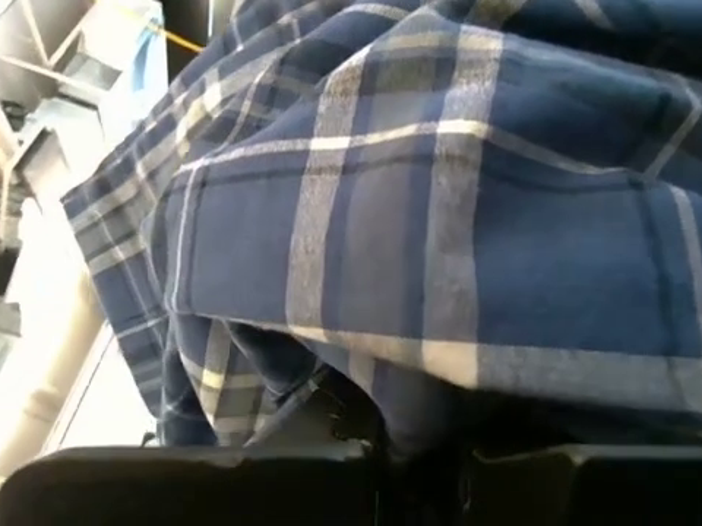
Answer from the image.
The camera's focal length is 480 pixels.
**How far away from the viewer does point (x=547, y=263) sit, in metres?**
About 0.062 metres.

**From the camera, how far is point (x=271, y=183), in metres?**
About 0.076 metres.

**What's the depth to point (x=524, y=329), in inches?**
About 2.4 inches.

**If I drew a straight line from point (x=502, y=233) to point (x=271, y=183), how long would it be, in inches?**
About 1.4 inches.

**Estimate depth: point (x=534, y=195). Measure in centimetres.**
About 6.5 centimetres.

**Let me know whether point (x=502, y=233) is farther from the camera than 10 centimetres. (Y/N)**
N.

